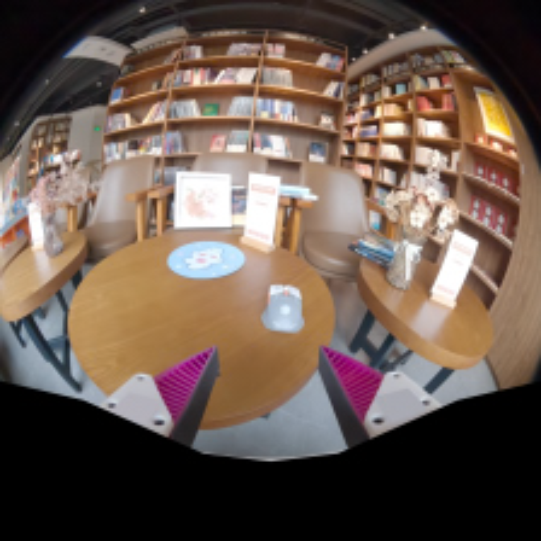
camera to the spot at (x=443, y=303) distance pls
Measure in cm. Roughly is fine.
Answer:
Roughly 47 cm.
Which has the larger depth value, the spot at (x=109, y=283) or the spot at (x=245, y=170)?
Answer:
The spot at (x=245, y=170).
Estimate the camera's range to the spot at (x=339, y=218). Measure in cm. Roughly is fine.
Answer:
Roughly 122 cm.
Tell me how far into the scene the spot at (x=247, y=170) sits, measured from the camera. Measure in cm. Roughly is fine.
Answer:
Roughly 112 cm.
